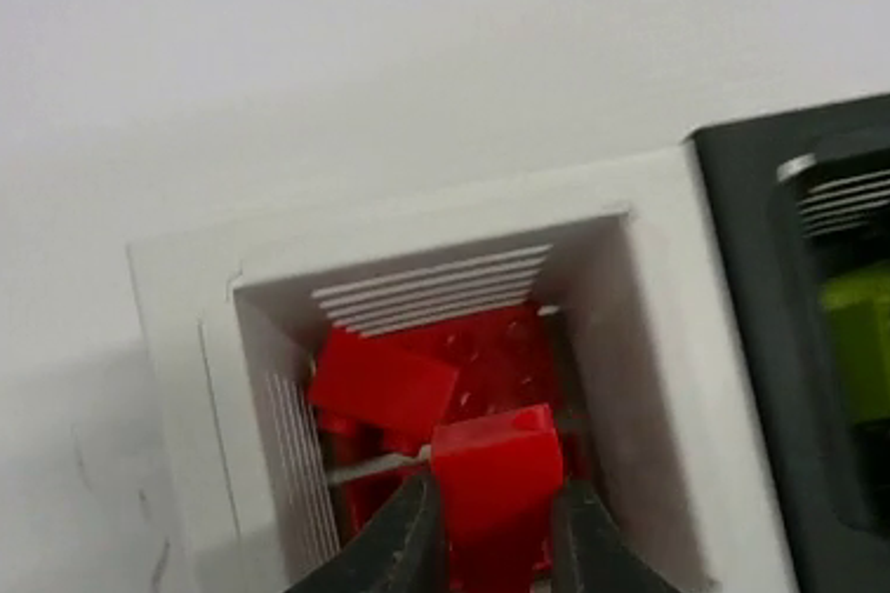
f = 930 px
<question>To place the white bin at (x=606, y=241) at the red block at (x=370, y=382), which direction across the image would it travel, left or right?</question>
<answer>left</answer>
<question>Tell me if the red block at (x=370, y=382) is up or down from the white bin at (x=606, y=241) in this photo.</question>
<answer>down</answer>
<question>I'm curious, is the red block at (x=370, y=382) narrower than 3.7cm?</question>
<answer>yes</answer>
